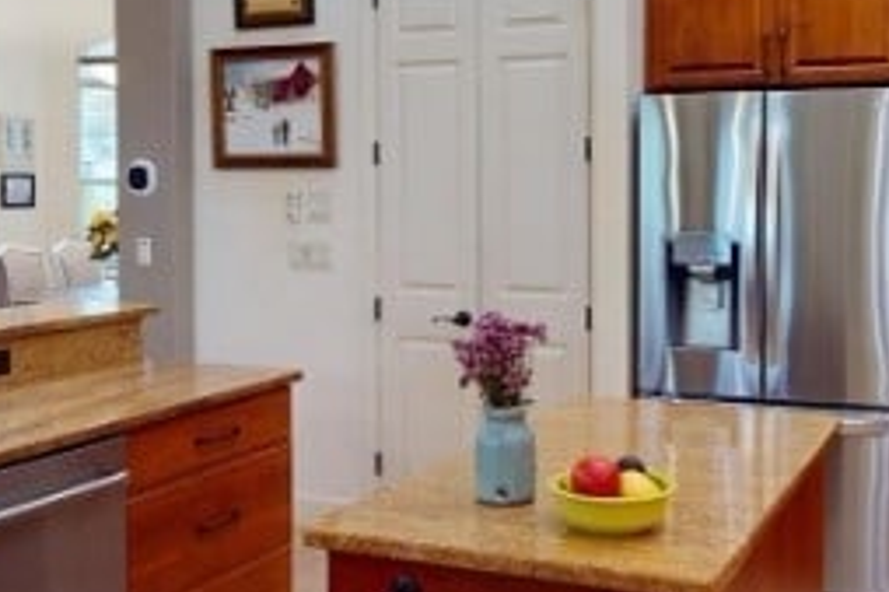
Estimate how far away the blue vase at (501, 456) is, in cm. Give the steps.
Edges: (505, 406), (505, 506)
Actual span ≈ 16.4 cm
Span in pixels = 506 - 406 = 100 px
Focal length ≈ 1150 px
Distance from the camera = focal length * actual span / span in pixels = 1150 * 16.4 / 100 = 188.6 cm
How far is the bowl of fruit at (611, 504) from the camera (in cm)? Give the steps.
Edges: (551, 493), (672, 493)
Actual span ≈ 18.1 cm
Span in pixels = 672 - 551 = 121 px
Distance from the camera = focal length * actual span / span in pixels = 1150 * 18.1 / 121 = 172.0 cm
